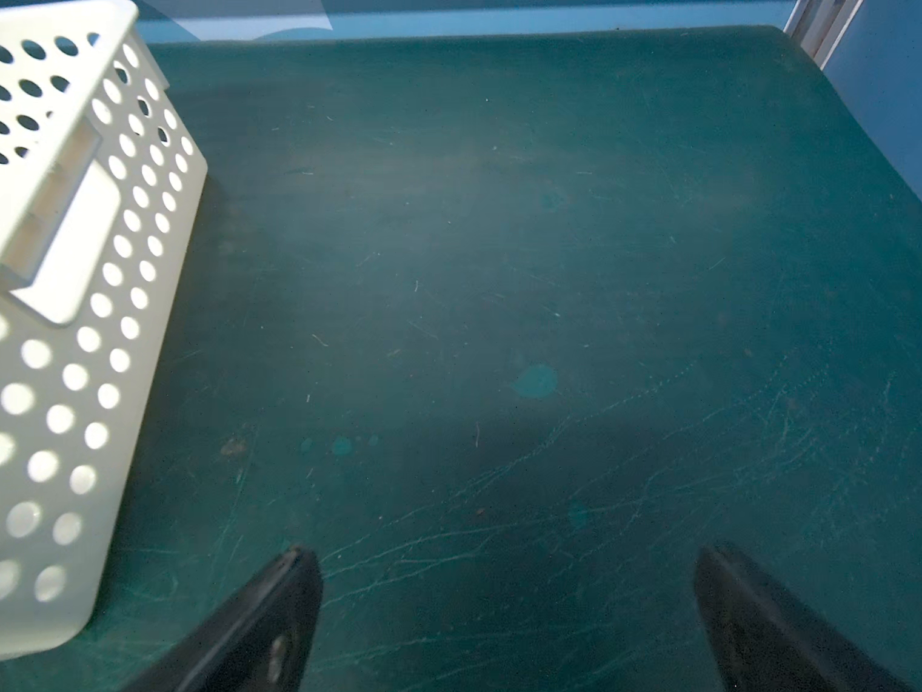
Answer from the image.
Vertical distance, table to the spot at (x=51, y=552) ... 2.6 centimetres
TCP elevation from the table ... 6.2 centimetres
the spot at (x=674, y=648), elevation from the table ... 0.0 centimetres
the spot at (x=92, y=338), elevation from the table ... 4.0 centimetres
